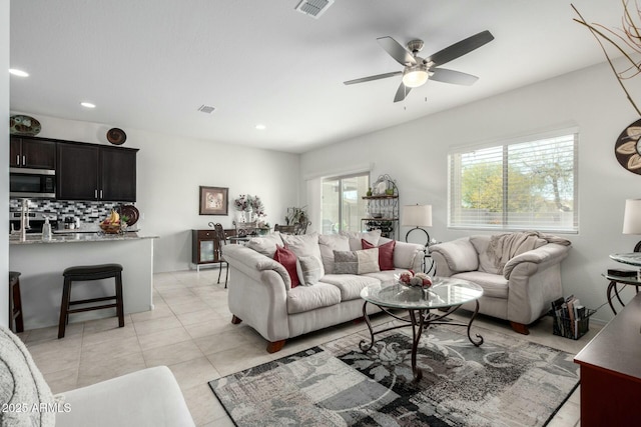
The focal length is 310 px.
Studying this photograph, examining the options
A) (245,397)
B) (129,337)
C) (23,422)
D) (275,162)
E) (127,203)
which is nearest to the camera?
(23,422)

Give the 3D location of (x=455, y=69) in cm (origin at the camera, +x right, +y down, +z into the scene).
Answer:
(146, -157, 337)

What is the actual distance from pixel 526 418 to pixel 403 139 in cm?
430

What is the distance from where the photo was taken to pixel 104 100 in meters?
4.35

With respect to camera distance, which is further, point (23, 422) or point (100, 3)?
point (100, 3)

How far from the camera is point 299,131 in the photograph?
5.89m

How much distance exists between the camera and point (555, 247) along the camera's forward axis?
323 cm

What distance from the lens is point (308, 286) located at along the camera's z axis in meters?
2.90

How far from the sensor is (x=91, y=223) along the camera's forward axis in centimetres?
547

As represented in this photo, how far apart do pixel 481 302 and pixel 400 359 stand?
1.35 meters

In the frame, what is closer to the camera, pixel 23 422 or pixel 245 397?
pixel 23 422

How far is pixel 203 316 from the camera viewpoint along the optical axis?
354cm

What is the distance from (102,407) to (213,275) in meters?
4.90

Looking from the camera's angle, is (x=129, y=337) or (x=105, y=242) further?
(x=105, y=242)

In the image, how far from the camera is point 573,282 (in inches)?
136

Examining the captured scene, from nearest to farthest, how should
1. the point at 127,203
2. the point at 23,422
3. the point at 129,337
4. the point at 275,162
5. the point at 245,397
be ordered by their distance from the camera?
the point at 23,422, the point at 245,397, the point at 129,337, the point at 127,203, the point at 275,162

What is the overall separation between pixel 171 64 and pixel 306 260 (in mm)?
2522

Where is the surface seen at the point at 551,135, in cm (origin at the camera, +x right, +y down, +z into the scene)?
(271, -92, 363)

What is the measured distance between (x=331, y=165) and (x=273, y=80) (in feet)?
11.3

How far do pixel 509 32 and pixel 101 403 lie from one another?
3692 millimetres

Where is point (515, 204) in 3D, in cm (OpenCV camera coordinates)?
(251, -12, 400)

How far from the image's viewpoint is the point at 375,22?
8.45 feet

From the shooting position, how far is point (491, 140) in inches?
164
